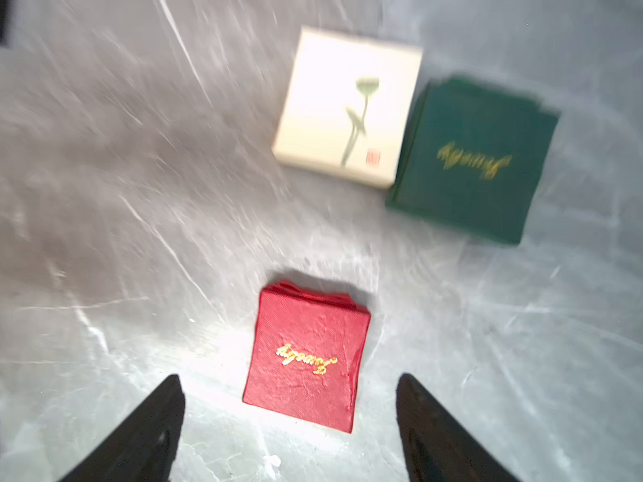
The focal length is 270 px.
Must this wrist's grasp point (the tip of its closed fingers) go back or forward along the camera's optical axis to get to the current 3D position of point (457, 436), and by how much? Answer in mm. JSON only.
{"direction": "back", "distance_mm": 22}

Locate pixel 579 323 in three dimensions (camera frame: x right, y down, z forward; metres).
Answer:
(0.189, 0.057, 0.228)

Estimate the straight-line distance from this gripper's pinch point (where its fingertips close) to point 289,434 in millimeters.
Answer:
167

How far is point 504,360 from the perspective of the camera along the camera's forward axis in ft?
0.74

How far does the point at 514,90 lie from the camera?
230 millimetres

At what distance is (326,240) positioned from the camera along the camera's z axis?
0.23 m

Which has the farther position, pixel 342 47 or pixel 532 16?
pixel 532 16

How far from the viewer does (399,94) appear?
0.631 feet

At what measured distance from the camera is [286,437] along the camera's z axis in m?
0.23

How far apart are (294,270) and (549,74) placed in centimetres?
24.6

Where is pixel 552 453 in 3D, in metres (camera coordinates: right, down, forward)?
(0.168, 0.147, 0.226)

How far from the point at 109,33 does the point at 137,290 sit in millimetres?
230

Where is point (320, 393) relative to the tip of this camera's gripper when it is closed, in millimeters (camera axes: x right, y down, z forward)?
(9, 58, 110)

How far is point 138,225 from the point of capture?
228mm

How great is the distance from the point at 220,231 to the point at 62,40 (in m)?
0.24

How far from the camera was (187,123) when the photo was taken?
230mm

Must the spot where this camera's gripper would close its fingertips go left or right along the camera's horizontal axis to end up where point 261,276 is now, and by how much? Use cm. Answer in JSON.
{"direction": "left", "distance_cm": 4.1}

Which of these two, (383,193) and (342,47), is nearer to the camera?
(342,47)

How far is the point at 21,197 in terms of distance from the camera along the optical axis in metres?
0.23

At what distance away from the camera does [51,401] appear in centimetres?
22.6

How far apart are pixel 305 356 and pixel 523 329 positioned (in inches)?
6.59

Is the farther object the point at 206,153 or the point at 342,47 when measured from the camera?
the point at 206,153

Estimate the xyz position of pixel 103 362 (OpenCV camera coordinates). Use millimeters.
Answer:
(-200, 104, 227)

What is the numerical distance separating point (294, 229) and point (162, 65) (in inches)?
7.41

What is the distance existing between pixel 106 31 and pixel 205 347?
11.53 inches
